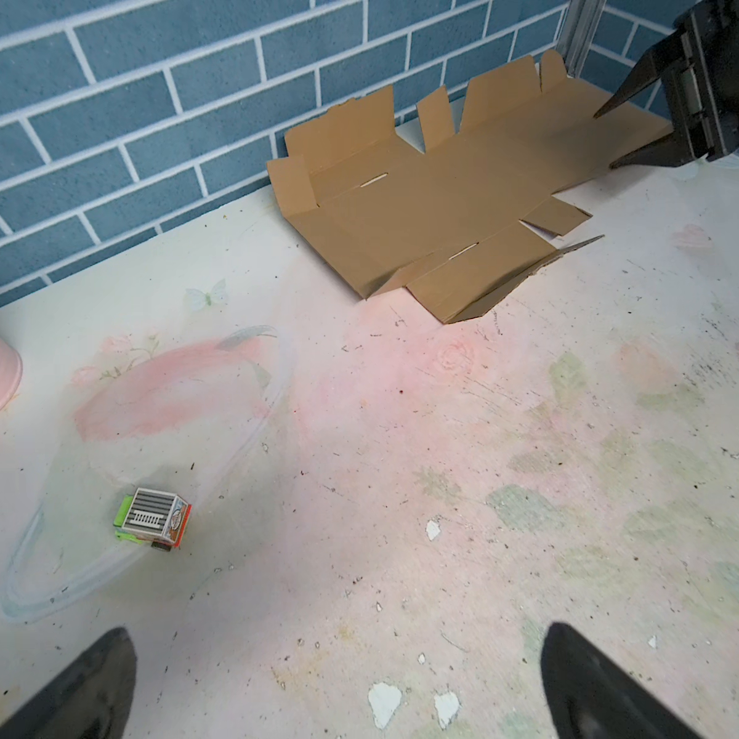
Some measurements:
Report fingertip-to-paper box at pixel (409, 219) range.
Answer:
43.9 cm
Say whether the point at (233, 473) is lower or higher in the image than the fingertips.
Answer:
higher
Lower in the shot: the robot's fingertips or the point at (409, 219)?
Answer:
the robot's fingertips
